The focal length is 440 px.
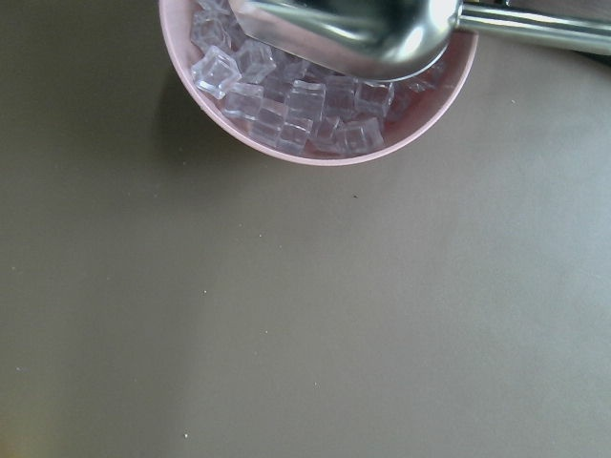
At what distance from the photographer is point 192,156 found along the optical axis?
35.4cm

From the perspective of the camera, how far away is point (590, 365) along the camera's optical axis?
0.39 metres

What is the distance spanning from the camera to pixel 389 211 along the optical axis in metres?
0.37

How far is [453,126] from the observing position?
1.246 feet

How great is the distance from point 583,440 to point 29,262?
1.602 feet

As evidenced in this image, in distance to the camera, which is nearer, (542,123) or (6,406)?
(6,406)

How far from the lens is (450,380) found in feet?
1.23

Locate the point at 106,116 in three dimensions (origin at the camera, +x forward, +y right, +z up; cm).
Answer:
(34.7, -15.7, 8.7)

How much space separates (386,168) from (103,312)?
255 mm

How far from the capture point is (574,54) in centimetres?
39.5

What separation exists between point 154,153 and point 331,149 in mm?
144

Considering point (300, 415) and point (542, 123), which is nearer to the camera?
point (300, 415)

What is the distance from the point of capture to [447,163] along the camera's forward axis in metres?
0.38

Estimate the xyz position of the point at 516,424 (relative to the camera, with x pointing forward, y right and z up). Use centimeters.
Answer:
(38.1, 18.1, -17.0)

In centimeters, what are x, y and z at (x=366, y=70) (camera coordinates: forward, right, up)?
(28.0, 3.8, 10.0)

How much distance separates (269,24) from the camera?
281 mm

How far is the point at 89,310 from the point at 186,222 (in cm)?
10.0

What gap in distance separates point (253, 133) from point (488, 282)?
0.772ft

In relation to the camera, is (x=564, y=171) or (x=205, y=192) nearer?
(x=205, y=192)

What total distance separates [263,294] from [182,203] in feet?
0.32

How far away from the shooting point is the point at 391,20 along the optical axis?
26.2 cm
